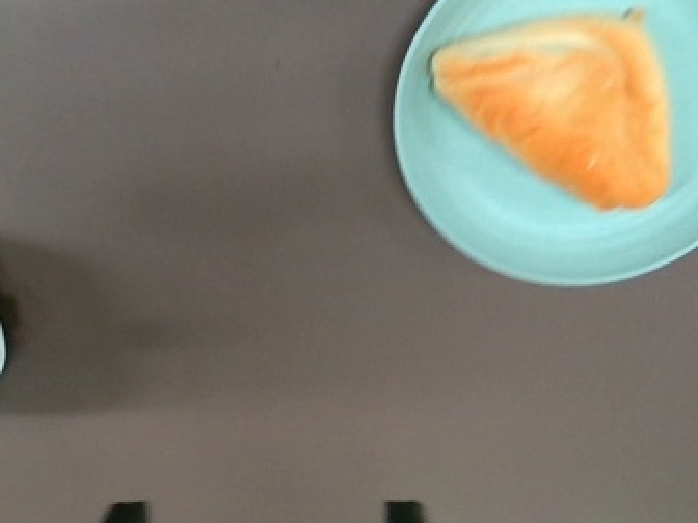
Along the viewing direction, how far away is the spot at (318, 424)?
57.6 centimeters.
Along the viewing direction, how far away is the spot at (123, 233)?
52.1 centimeters.
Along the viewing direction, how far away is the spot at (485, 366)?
53.6 centimeters.
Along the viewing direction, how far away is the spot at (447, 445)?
57.0 centimeters.
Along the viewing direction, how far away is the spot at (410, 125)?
45.1 centimeters.
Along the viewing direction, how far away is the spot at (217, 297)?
53.6 centimeters.
